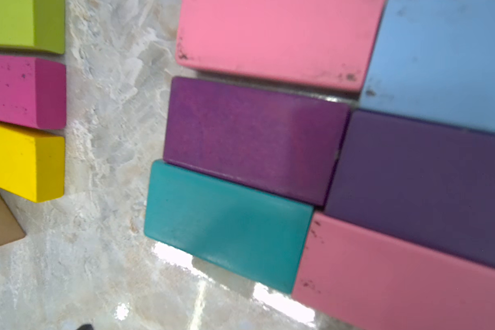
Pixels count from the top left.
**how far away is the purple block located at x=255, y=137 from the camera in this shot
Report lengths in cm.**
Roughly 8.9 cm

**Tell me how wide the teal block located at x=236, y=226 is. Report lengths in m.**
Roughly 0.029 m

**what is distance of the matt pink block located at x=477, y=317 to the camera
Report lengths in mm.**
Roughly 73 mm

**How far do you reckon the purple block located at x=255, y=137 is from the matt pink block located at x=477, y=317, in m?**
Roughly 0.077 m

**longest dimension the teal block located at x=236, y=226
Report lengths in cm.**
Roughly 6.0 cm

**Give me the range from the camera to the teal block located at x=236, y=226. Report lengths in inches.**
Roughly 3.8 in

